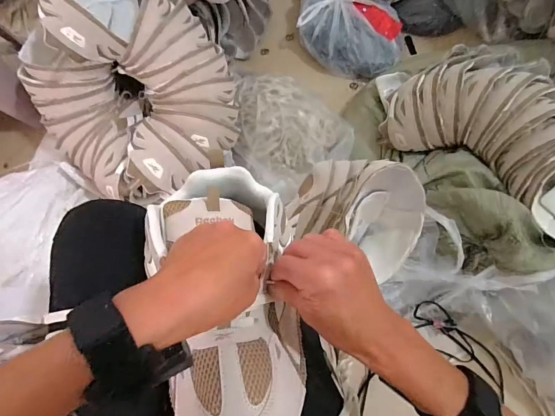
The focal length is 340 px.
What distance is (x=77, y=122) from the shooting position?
0.68m

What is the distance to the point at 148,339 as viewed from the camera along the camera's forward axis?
0.18 metres

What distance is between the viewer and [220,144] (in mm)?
650

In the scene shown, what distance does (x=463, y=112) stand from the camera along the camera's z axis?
597 mm

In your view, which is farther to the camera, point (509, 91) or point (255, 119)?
point (255, 119)

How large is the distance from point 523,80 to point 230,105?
530mm

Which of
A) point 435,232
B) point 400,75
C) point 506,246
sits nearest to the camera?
point 506,246

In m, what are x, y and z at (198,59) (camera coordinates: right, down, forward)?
(-0.151, -0.287, 0.663)

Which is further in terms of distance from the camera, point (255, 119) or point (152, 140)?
point (255, 119)

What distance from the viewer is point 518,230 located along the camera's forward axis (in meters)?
0.55

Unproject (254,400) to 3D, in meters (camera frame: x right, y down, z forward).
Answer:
(-0.016, 0.138, 0.251)

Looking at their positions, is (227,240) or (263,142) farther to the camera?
(263,142)

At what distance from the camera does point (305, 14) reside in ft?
2.67

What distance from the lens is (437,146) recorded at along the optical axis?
2.140ft

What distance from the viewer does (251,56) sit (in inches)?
34.48

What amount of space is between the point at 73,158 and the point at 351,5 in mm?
705

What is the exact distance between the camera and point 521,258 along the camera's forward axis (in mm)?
555

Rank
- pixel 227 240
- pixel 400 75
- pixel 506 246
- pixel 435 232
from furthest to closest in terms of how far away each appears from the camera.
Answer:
pixel 400 75, pixel 435 232, pixel 506 246, pixel 227 240

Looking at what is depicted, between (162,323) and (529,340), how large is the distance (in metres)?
0.64

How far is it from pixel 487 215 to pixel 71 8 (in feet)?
2.53

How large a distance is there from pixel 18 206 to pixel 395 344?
0.70 m

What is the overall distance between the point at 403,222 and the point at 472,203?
12.9 centimetres

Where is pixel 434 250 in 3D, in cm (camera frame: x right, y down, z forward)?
(29.4, 8.0, 63.3)
